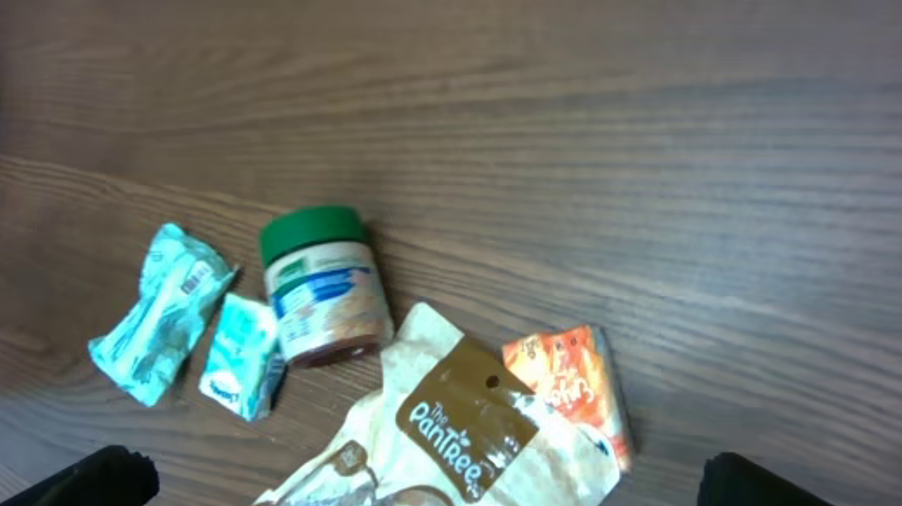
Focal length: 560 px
Along the gripper's pointing direction, how far is the fingertip plane from the orange carton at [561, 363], in cm?
=> 17.5cm
Estimate the left/right move needed to align the gripper with the green lid. [cm]
=> left: 6.7cm
Estimate how far the orange carton sits to the left or right of the gripper tips. [cm]
=> right: 6.5cm
With 40cm more along my pointing direction, would I still be short of the green lid? (Y/N)
=> N
